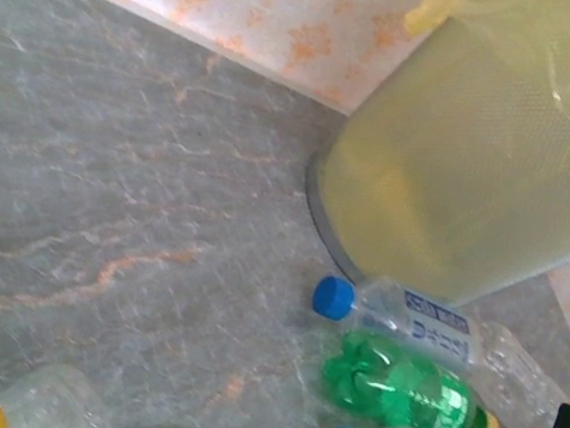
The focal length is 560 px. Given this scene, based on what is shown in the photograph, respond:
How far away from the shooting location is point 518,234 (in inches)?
16.56

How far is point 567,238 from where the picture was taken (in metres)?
0.414

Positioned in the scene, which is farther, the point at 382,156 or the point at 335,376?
the point at 382,156

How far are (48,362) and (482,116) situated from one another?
32.2 cm

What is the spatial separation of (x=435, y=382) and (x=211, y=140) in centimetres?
27.0

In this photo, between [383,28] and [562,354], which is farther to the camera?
[562,354]

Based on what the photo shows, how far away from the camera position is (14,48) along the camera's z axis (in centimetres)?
40.1

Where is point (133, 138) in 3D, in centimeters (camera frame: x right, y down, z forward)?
(-11.9, -5.9, 42.9)

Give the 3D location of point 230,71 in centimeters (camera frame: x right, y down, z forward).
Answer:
(-5.6, -14.4, 56.2)

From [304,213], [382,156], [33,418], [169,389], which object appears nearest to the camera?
[33,418]

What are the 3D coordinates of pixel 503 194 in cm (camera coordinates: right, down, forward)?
(15.7, -1.4, 40.3)

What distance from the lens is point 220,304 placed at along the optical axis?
1.308ft

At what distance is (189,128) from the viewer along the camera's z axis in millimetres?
477

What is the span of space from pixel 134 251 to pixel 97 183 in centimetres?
5.6

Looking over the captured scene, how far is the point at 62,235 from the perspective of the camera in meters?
0.348

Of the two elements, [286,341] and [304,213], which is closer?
[286,341]

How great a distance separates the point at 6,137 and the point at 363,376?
0.958 ft

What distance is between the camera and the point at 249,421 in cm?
36.4

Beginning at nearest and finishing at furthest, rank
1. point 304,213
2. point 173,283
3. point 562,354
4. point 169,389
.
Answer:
point 169,389 < point 173,283 < point 304,213 < point 562,354

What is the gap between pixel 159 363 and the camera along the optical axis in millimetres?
344

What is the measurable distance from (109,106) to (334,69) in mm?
315

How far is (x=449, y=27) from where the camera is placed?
1.368 feet

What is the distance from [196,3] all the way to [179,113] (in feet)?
0.498
